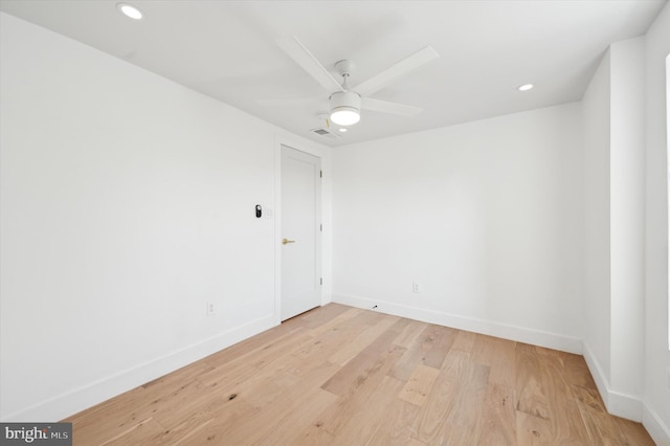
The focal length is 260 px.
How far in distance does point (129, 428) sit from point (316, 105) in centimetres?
287

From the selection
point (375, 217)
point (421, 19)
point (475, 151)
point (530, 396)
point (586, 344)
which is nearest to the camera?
point (421, 19)

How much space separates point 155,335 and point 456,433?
2.34 meters

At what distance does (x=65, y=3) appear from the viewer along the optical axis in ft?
4.71

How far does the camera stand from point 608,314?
1824mm

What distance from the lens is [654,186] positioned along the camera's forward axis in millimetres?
1557

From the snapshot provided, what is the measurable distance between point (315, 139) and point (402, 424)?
3.37 metres

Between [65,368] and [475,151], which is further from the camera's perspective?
[475,151]

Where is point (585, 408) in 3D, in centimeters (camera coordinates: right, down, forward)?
(174, 129, 181)

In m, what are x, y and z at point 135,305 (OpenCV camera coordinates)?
(-1.57, 0.65, 2.04)

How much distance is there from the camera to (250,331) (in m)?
2.92

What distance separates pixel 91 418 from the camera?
171cm

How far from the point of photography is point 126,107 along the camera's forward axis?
199 centimetres

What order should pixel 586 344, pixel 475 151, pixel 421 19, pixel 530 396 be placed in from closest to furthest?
pixel 421 19 → pixel 530 396 → pixel 586 344 → pixel 475 151

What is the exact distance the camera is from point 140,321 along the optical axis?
6.80 ft

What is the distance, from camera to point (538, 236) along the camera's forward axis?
2.75m

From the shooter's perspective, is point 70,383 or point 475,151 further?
point 475,151

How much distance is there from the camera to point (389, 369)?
7.60ft

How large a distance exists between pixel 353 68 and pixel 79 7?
164 cm

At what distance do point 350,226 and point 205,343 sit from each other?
7.94 ft

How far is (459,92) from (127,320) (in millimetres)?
3377

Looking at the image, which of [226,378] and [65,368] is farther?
[226,378]

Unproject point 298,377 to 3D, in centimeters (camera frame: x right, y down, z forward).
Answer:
(-30, 130, 219)
